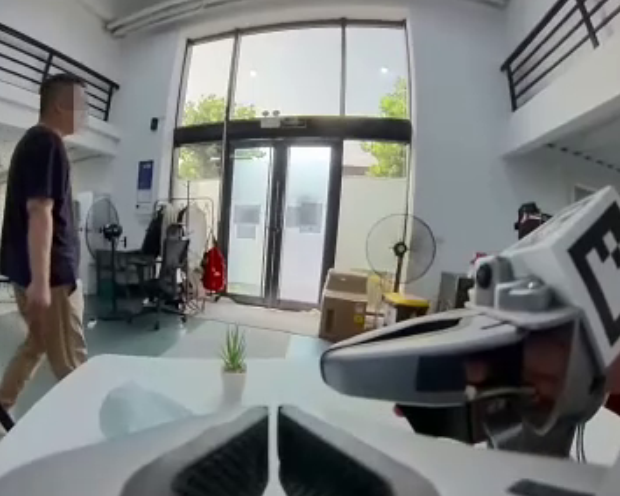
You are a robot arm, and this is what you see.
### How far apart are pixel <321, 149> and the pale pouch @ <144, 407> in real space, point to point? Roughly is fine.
They're about 141 in apart.

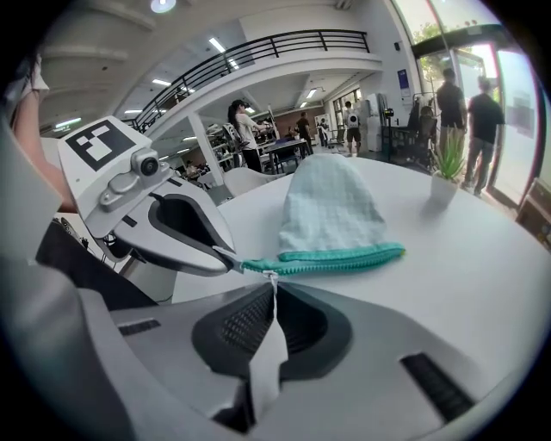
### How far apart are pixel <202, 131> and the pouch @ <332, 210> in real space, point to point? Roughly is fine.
They're about 162 in apart.

